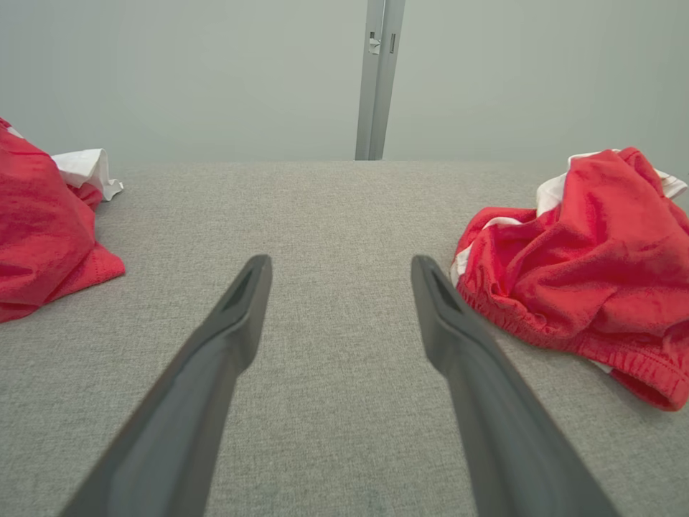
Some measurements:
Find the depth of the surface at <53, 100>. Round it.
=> 63 centimetres
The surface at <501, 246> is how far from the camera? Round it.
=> 24 centimetres
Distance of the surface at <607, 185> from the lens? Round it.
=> 22 centimetres
